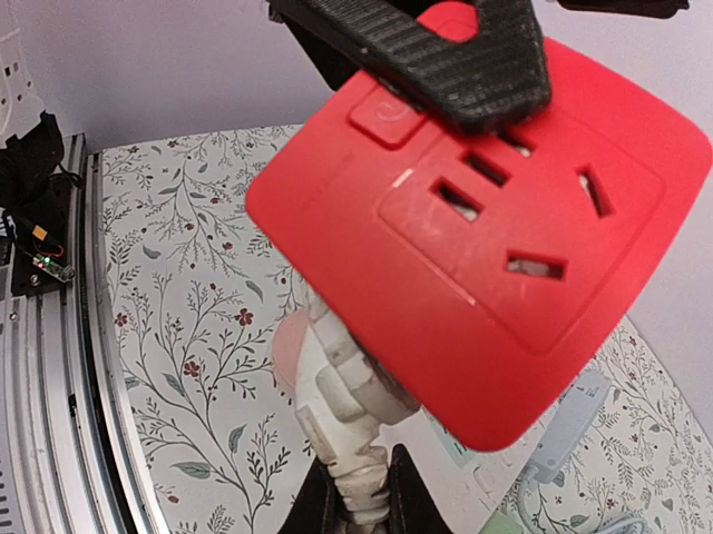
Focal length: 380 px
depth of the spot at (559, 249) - 44 mm
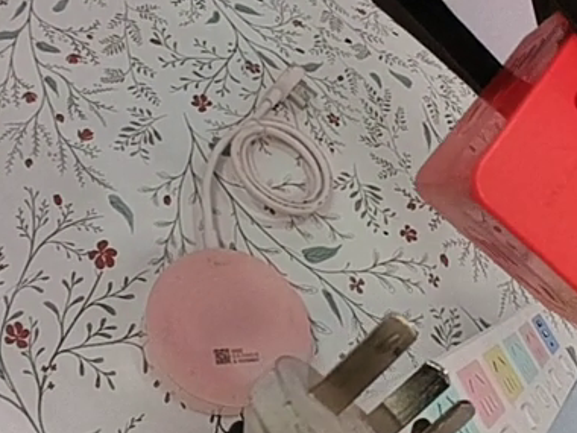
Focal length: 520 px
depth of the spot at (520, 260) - 91 mm
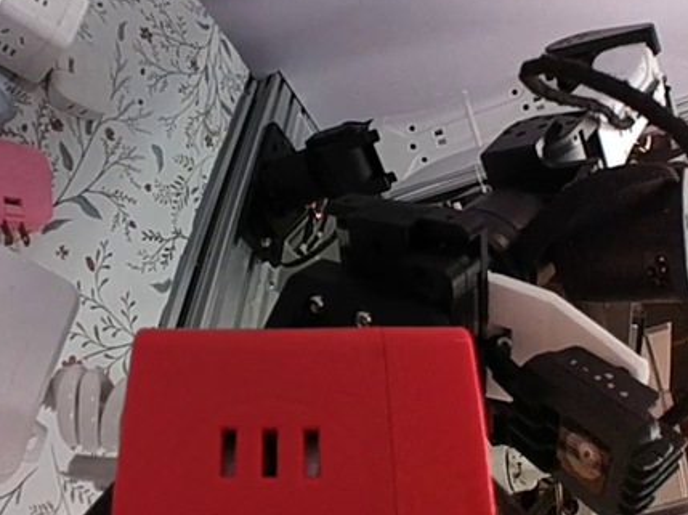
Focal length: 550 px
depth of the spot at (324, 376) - 87 mm
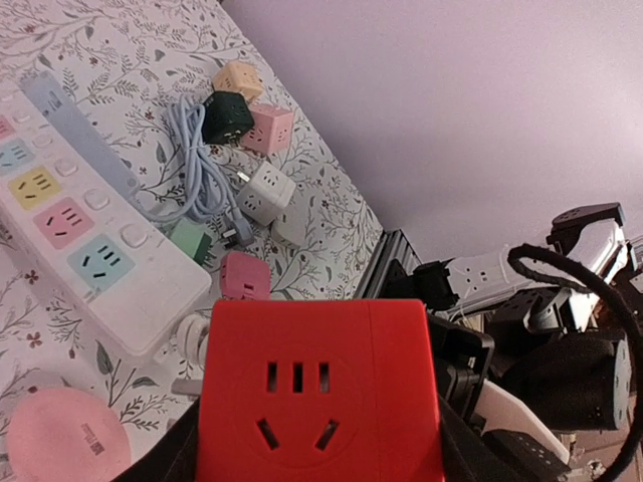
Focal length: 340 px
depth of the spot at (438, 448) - 69 mm
